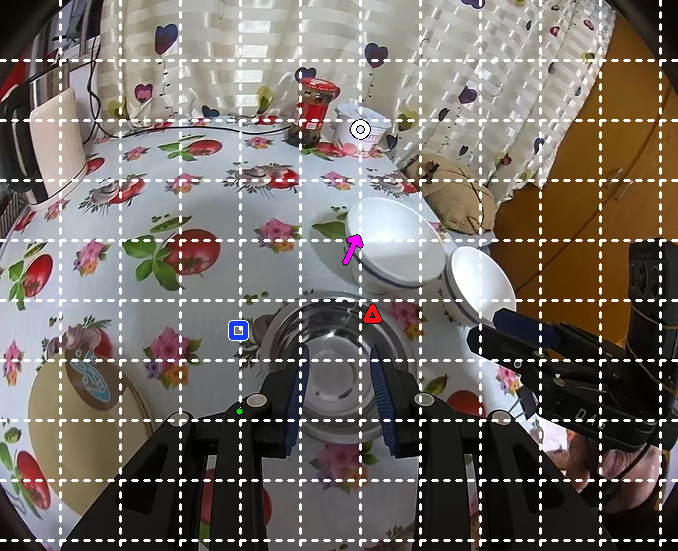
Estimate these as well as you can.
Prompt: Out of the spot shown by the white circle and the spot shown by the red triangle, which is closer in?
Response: the spot shown by the red triangle

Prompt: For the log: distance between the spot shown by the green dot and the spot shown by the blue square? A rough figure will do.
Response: 17 cm

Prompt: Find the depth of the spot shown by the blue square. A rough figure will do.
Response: 22 cm

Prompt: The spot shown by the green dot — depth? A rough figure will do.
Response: 7 cm

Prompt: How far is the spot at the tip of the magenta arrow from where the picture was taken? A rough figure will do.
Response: 26 cm

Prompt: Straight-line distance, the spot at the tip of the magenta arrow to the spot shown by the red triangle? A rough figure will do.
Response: 8 cm

